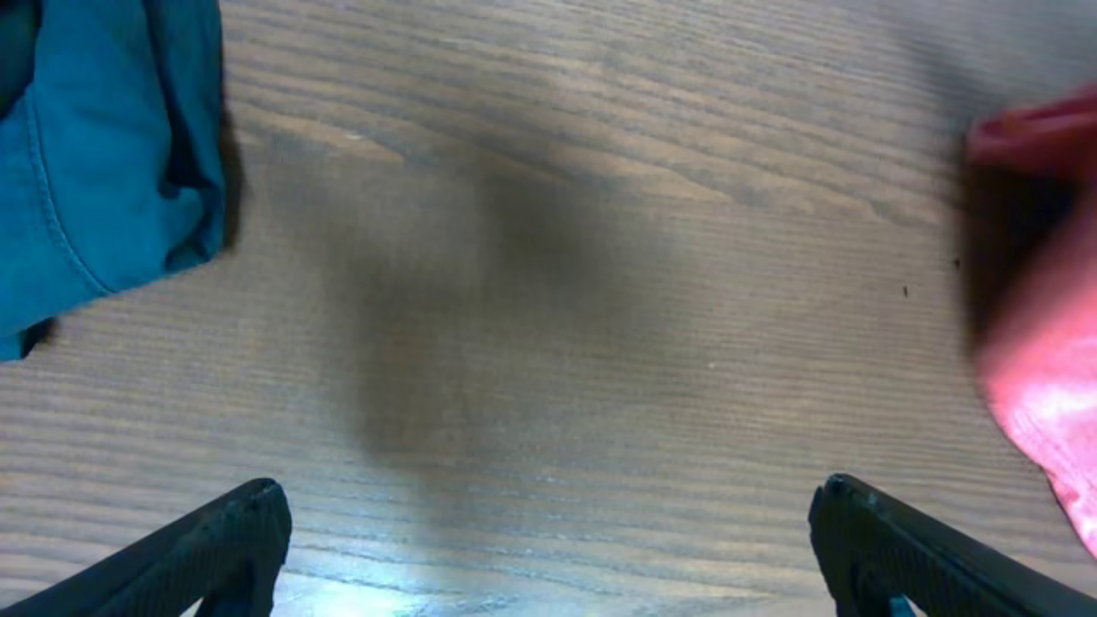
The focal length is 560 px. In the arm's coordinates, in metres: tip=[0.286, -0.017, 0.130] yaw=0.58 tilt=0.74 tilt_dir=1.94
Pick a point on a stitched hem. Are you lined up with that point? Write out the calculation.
Stitched hem: at (47, 204)
Spot straight below the gripper: (485, 478)
Offset right in the picture ≈ -0.148 m
Offset up in the picture ≈ 0.085 m
Picture right, in the arm's axes = (cos(yaw), sin(yaw)) = (cos(0.58), sin(0.58)) = (0.836, 0.548)
Picture up, in the arm's axes = (-sin(yaw), cos(yaw)) = (-0.548, 0.836)
Move = offset right × picture right + offset up × picture up = -0.148 × (0.836, 0.548) + 0.085 × (-0.548, 0.836) = (-0.170, -0.010) m
Target = tip + move = (0.286, -0.017) + (-0.170, -0.010) = (0.116, -0.027) m
Distance to move = √((-0.170)² + (-0.010)²) = 0.170 m
Lined up (within 0.02 m)? 0.170 ≥ 0.02, so no
